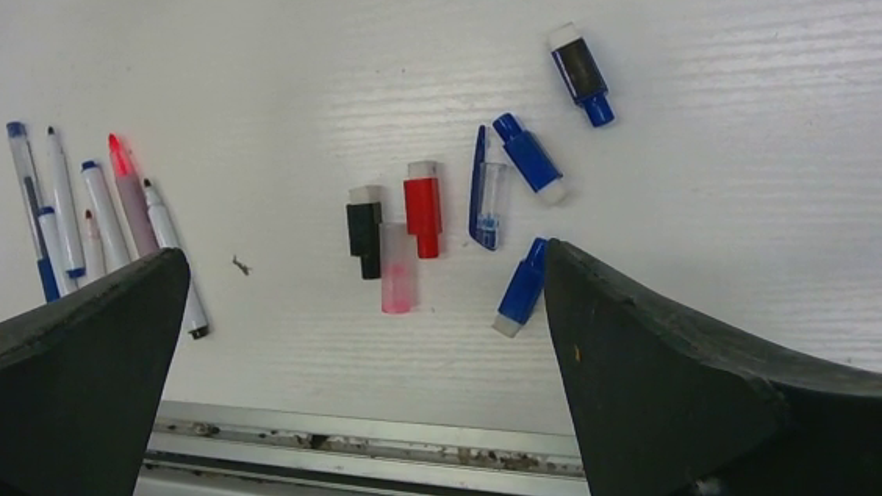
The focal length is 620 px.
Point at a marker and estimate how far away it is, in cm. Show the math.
Pixel: (57, 157)
Edge pixels: (52, 126), (76, 278)
Size in pixels = √((76 − 52)² + (278 − 126)²) = 154 px
Real size ≈ 8.8 cm
Distance from the camera = focal length × real size / size in pixels = 620 × 8.8 / 154 = 35.4 cm
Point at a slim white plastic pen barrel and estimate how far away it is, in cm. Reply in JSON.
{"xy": [116, 251], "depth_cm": 33.0}
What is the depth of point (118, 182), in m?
0.328
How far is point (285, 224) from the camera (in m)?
0.296
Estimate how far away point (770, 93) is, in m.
0.218
